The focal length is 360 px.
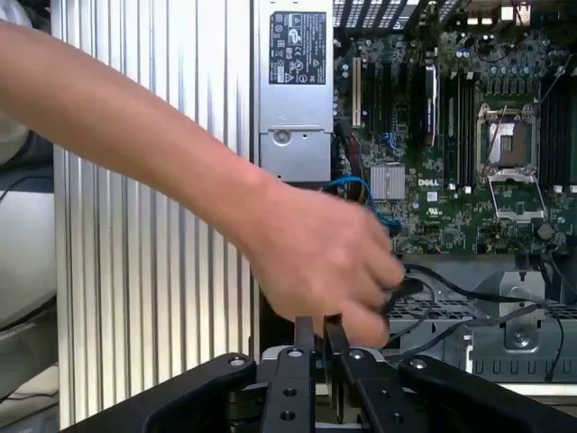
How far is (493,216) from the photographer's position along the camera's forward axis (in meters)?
0.470

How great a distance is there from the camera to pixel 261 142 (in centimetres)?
31.5

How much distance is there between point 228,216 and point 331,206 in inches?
2.79

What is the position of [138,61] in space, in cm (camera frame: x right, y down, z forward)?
(-19.8, -21.1, 46.8)

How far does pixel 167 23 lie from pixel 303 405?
0.514m

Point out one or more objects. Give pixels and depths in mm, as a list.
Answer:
- perforated cage (506, 339): 389 mm

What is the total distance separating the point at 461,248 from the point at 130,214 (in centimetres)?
44.1

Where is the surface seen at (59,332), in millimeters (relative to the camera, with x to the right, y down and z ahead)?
(-304, 148, 469)

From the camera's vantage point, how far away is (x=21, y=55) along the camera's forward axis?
23.8 cm

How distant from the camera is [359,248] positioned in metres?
0.248

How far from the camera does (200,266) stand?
1.555 feet

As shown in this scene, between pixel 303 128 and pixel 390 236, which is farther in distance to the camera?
pixel 390 236

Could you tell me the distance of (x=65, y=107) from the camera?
0.240m

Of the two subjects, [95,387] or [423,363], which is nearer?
[423,363]

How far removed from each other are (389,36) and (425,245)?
275 mm

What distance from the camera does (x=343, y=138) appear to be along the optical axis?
0.397m

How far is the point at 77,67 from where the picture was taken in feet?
0.798

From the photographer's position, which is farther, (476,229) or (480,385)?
(476,229)
